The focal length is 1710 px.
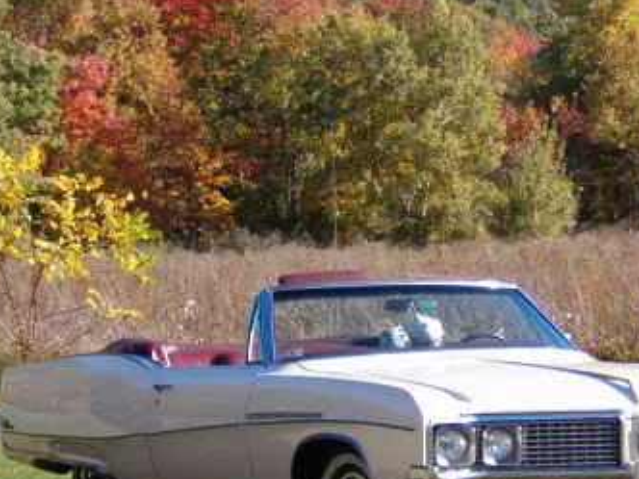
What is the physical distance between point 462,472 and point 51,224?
1769 centimetres

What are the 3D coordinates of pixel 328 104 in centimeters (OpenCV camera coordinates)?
(28, -426, 5417)

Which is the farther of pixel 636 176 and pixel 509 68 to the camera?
pixel 509 68

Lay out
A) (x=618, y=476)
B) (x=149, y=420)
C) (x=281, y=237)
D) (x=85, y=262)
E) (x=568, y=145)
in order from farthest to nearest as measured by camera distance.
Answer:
(x=568, y=145) → (x=281, y=237) → (x=85, y=262) → (x=149, y=420) → (x=618, y=476)

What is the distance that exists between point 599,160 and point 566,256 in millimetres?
37324

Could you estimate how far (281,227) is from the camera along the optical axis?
55.1 m

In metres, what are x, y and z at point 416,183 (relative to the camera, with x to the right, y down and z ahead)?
(3.00, -1.72, 52.78)

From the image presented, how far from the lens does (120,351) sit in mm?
10894

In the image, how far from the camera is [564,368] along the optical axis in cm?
902

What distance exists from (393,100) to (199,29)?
11.8m

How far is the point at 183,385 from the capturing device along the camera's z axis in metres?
9.76

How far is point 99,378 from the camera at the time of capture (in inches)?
415

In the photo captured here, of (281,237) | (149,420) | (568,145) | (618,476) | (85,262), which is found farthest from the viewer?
(568,145)

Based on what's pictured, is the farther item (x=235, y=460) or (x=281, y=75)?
(x=281, y=75)

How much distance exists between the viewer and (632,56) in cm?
6169

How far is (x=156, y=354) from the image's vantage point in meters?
10.6

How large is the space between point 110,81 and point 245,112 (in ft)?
19.7

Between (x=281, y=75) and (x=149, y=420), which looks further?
(x=281, y=75)

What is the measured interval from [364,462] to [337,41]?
46.0 meters

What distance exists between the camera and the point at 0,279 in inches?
1115

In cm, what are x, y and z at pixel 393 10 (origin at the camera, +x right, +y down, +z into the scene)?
(298, -923, 6889)

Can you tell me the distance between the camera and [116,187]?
186 feet

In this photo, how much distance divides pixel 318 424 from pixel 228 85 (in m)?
48.5
